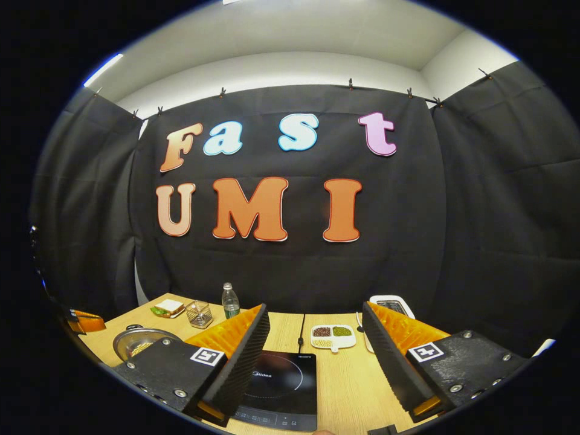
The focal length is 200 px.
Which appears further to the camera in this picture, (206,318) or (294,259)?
(294,259)

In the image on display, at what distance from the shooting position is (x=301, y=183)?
82.2cm

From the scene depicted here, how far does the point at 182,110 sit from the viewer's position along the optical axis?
36.63 inches

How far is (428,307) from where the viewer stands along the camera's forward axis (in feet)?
2.358

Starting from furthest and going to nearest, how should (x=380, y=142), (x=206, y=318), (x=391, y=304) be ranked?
(x=380, y=142) > (x=206, y=318) > (x=391, y=304)

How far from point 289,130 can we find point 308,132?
9.2 cm

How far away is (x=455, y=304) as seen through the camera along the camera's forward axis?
56.6 cm

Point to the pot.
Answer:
[135, 341]

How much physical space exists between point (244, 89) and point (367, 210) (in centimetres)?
110.0

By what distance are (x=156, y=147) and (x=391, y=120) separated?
1.362 metres

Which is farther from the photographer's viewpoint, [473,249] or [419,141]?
[419,141]

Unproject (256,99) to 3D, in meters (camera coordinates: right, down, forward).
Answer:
(-0.205, -0.732, 0.871)

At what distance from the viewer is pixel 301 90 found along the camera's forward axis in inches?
33.15

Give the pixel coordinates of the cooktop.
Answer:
(280, 378)

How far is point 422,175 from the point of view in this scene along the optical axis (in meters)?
0.746

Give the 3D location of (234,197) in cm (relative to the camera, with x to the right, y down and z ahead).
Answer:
(-25.7, -10.5, 86.1)

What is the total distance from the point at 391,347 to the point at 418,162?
95.8 cm

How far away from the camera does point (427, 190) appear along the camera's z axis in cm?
74.1

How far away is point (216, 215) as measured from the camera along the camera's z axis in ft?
2.861
